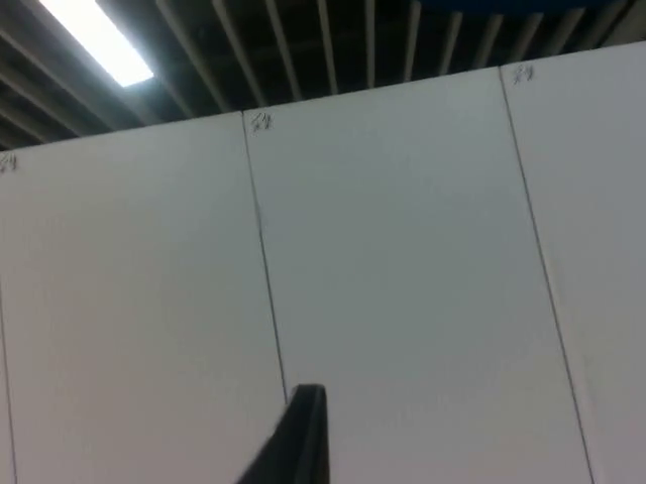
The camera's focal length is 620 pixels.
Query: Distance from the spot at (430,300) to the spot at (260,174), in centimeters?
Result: ~31.5cm
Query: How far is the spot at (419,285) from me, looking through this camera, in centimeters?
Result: It's 89.1cm away.
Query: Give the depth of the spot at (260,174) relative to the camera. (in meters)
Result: Close to 0.935m.
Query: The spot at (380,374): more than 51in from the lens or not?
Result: nope
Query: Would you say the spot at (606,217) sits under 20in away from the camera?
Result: nope
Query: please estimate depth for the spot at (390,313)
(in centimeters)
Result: Close to 88.6cm.
